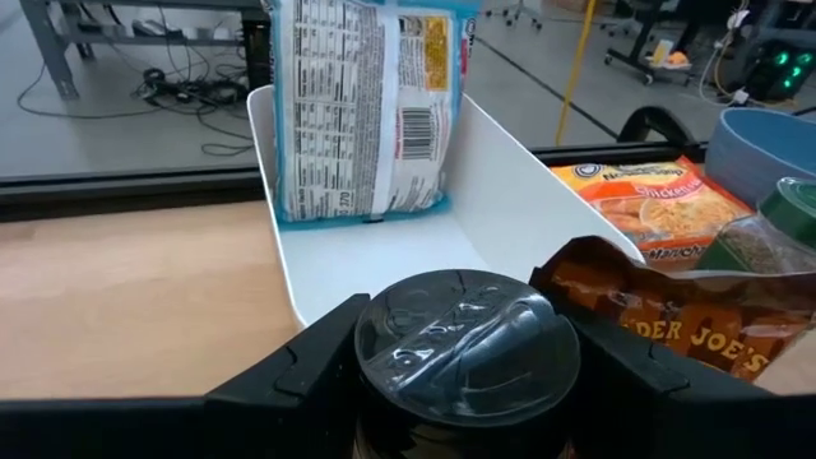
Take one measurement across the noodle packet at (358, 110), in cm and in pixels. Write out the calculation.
Actual size: about 10.6 cm
Opposite edges: (276, 110), (457, 110)
Size in the image = 457 - 276 = 181 px
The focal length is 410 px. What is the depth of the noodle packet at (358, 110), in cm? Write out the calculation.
Depth = focal length * actual size / size in the image = 410 * 10.6 / 181 = 24.0 cm
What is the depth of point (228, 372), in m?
0.18
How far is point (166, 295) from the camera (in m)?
0.21
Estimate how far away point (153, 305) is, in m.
0.21
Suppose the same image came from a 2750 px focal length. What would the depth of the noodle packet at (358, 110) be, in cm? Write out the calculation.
Depth = focal length * actual size / size in the image = 2750 * 10.6 / 181 = 161.0 cm
